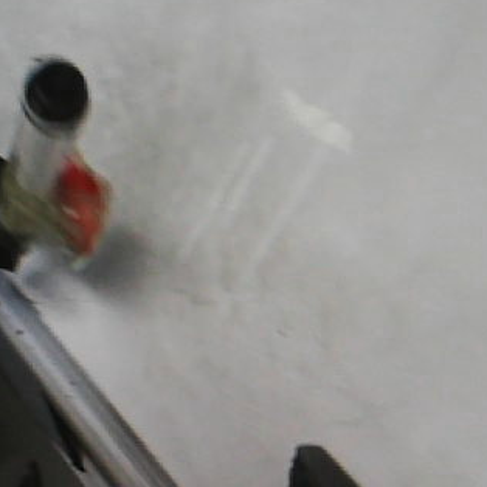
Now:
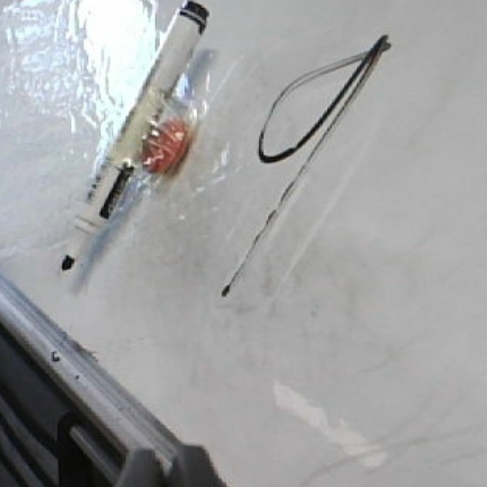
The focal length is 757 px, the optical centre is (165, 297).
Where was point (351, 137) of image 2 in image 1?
[332, 95]
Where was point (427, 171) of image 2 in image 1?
[427, 175]
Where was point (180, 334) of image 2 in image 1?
[130, 311]
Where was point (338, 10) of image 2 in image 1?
out of view
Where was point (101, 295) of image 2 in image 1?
hidden
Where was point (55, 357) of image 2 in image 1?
out of view
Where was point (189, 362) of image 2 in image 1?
[143, 349]
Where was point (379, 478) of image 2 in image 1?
out of view
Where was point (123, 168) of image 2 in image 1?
hidden
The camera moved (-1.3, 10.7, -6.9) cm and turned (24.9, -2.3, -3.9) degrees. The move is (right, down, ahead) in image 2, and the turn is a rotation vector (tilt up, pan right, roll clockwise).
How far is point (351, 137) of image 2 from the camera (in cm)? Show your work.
In image 1: (332, 95)
Lens distortion: small
Without the rotation = (332, 95) rotated by (-24.9, 2.3, 3.9) degrees = (364, 442)
Disparity in y = 442 - 137 = 305 px
Pixels from centre = 442 - 297 = 145 px
Depth = (focal length × move down - pixels from centre × move ahead) / disparity = (757 × 10.7 - 145 × (-6.9)) / 305 = (8099.9 - (-1000.5)) / 305 = 9100.4 / 305 = 29.8 cm
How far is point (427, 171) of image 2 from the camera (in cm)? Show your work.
In image 1: (427, 175)
Lens distortion: small
Without the rotation = (427, 175) rotated by (-24.9, 2.3, 3.9) degrees = (467, 531)
Disparity in y = 531 - 171 = 360 px
Pixels from centre = 531 - 297 = 234 px
Depth = (focal length × move down - pixels from centre × move ahead) / disparity = (757 × 10.7 - 234 × (-6.9)) / 360 = (8099.9 - (-1614.6)) / 360 = 9714.5 / 360 = 27.0 cm
